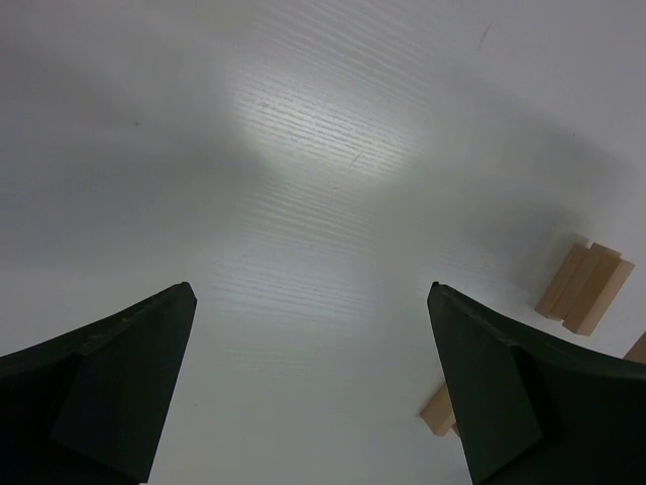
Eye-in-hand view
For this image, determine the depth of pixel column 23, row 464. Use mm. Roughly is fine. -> about 69 mm
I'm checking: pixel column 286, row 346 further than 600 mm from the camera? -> no
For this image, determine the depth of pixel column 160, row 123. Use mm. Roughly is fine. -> about 200 mm
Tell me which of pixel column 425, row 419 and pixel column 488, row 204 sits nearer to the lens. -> pixel column 488, row 204
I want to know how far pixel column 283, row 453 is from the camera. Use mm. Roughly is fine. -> about 333 mm
